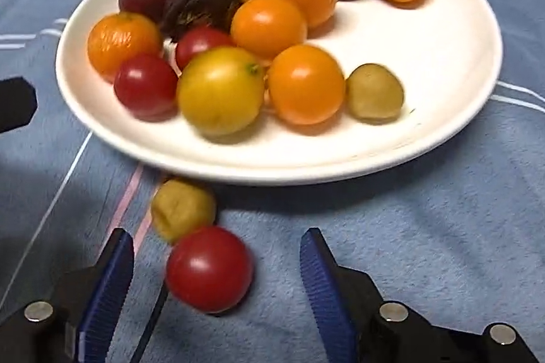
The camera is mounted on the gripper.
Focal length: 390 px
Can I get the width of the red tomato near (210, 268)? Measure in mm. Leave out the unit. 29
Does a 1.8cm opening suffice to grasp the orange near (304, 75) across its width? No
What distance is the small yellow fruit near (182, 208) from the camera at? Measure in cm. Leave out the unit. 14.2
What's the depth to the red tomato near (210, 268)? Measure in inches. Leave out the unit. 4.8
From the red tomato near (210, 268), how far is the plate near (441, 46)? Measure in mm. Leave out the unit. 174
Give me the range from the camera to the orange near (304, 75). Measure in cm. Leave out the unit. 15.6
